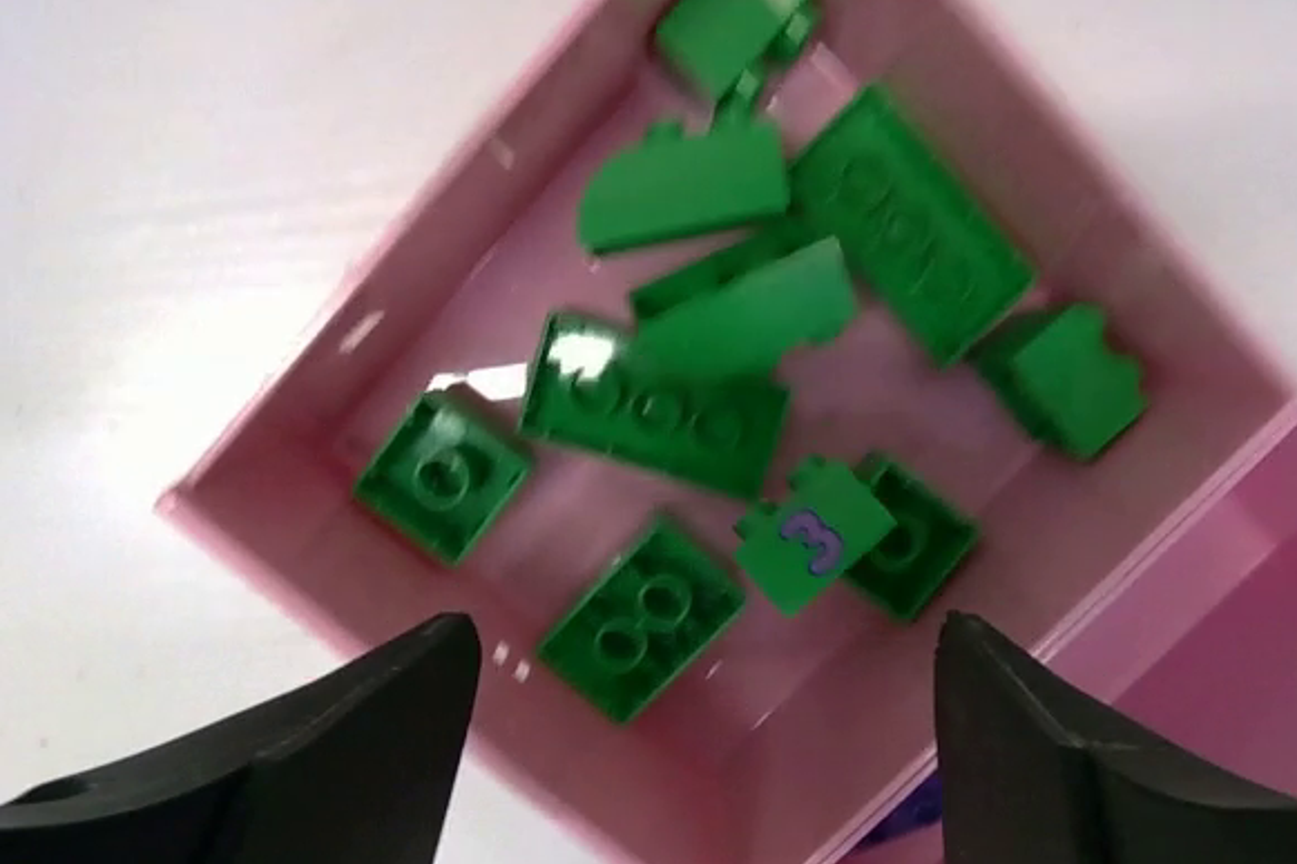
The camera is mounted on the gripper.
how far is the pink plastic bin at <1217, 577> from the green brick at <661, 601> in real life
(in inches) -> 6.4
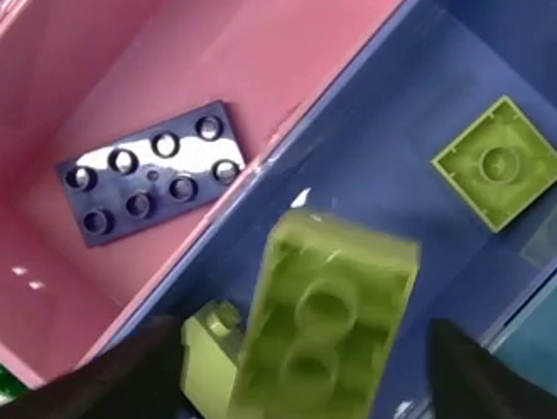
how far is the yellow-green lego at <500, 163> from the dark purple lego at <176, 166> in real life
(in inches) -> 4.2
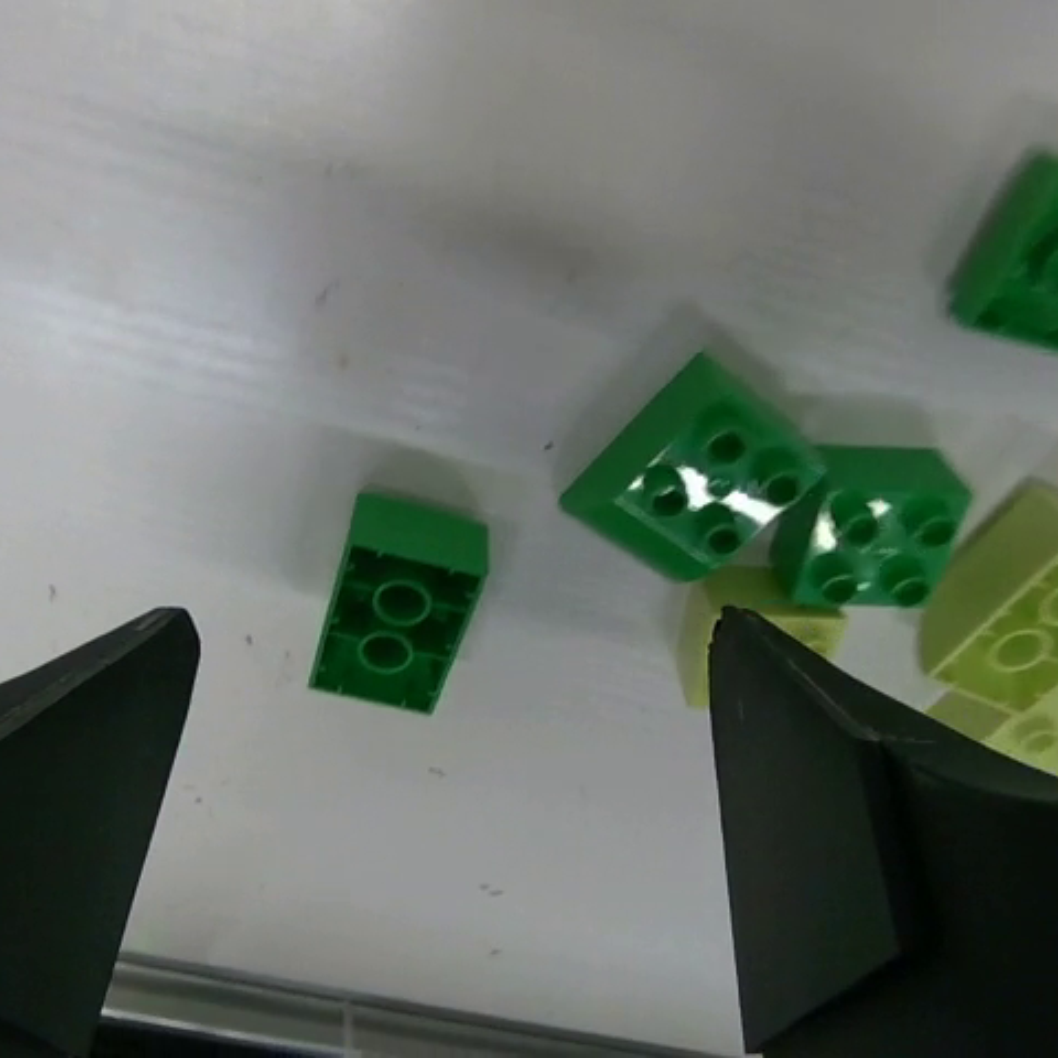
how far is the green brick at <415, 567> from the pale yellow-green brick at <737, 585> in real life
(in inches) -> 3.1
